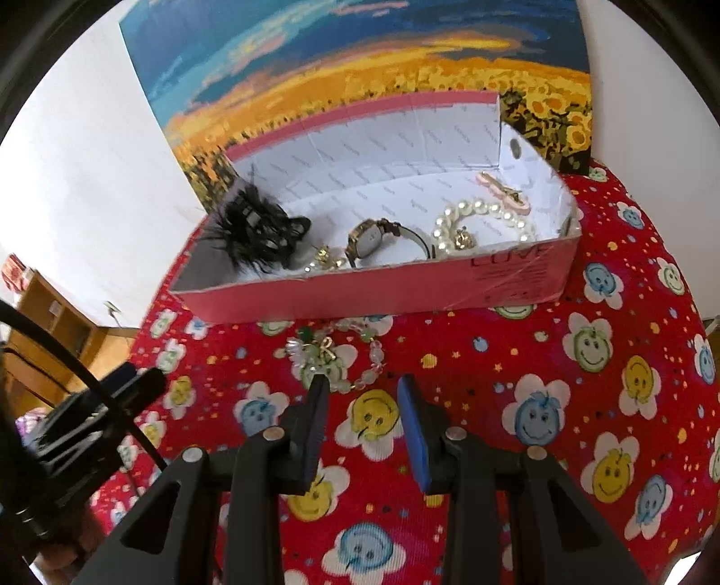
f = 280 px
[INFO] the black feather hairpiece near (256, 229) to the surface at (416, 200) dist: 0.14 m.
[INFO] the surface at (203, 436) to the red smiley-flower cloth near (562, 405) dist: 0.23 m.
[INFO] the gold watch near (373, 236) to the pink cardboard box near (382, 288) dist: 0.06 m.
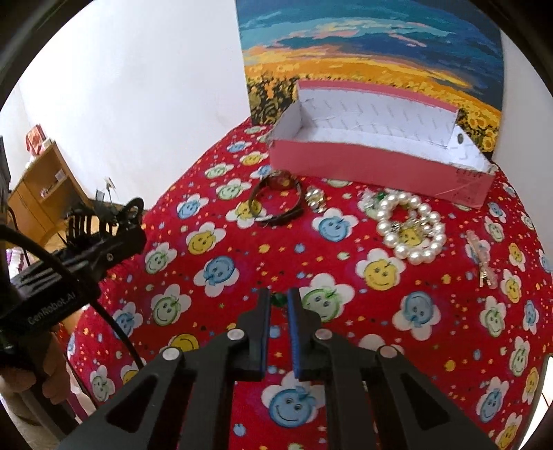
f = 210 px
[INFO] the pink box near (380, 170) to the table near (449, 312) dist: 0.15 m.
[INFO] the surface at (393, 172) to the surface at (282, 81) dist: 0.27 m.
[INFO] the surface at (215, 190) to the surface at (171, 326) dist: 0.16 m.
